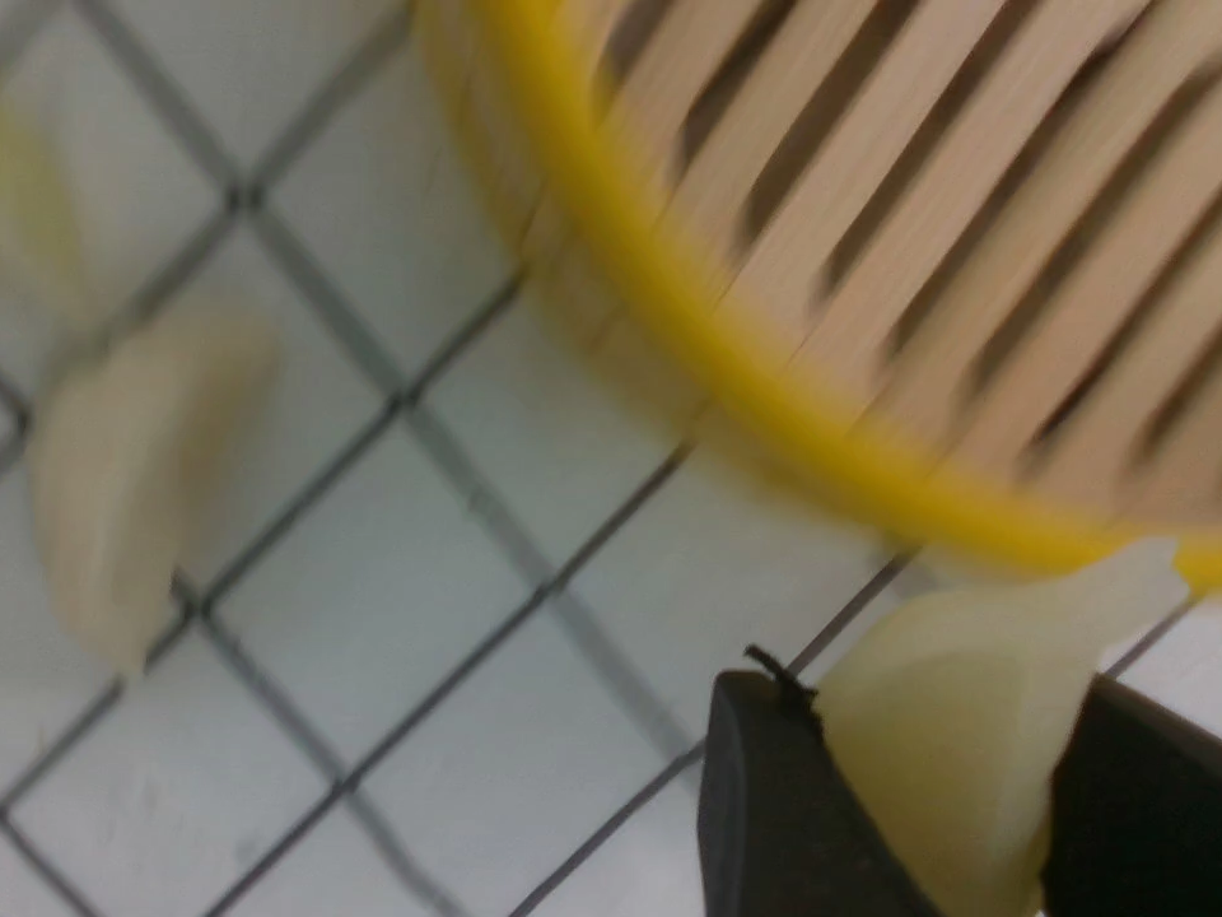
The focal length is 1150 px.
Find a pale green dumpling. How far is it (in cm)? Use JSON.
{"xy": [964, 753], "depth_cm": 11.0}
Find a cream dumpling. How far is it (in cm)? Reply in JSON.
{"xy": [135, 484], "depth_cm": 17.8}
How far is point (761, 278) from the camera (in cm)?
15.7
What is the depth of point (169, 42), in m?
0.17
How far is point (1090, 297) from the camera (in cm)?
16.1
